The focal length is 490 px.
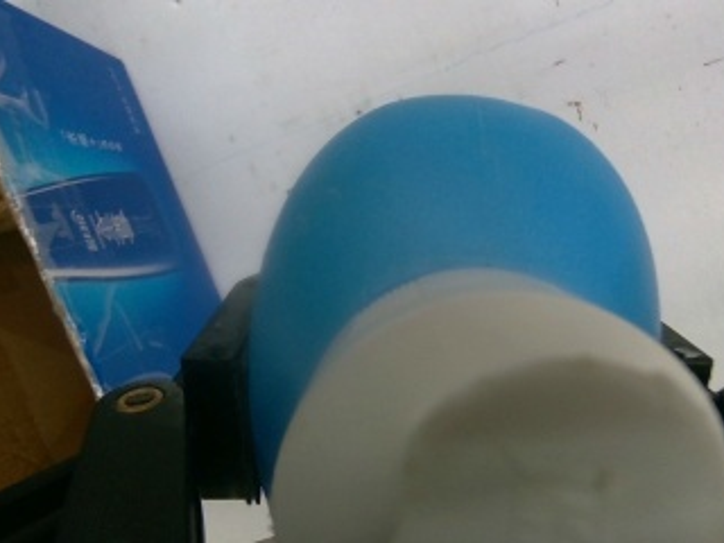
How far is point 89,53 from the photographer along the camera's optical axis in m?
0.310

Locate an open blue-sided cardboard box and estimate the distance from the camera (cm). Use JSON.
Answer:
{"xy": [93, 213], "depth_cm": 25.4}

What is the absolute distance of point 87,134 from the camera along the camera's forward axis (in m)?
0.272

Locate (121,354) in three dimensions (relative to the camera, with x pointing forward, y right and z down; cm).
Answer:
(23.7, -11.6, 4.0)

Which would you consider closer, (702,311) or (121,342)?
(121,342)

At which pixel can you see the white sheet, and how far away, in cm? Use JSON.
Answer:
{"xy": [679, 102], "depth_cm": 34.2}

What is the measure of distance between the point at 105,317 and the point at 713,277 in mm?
405

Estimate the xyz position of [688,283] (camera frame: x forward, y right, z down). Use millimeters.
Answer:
(362, 245, 9)

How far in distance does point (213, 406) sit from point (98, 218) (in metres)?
0.208

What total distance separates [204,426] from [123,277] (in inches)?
7.86

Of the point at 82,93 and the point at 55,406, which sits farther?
the point at 55,406

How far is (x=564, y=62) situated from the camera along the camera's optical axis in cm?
34.2

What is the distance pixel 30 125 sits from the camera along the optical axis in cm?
22.9

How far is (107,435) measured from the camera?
72 mm

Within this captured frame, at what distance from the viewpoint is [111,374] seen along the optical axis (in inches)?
8.87

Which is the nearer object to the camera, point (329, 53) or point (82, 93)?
point (82, 93)

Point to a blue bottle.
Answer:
[455, 213]

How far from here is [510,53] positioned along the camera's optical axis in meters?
0.343

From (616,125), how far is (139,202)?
1.075 ft

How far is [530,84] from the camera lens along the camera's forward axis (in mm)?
345
